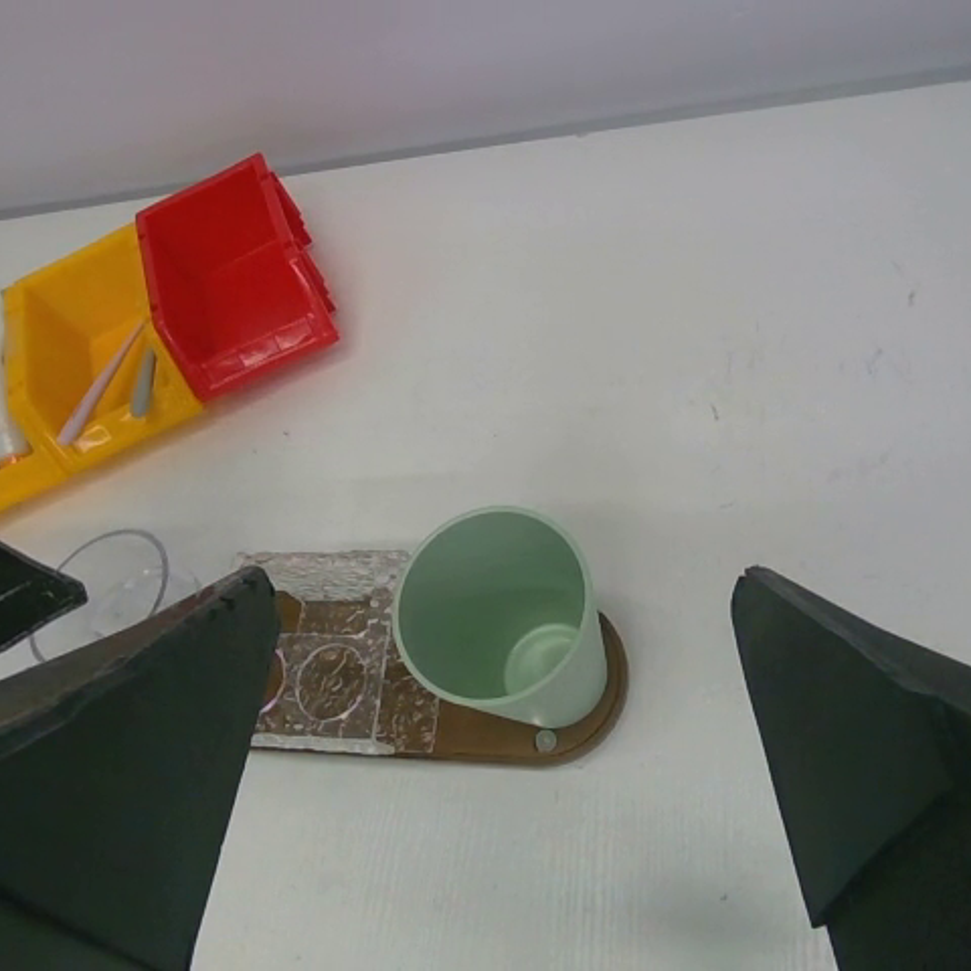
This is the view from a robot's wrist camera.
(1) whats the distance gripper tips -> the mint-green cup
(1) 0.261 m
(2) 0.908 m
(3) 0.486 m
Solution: 1
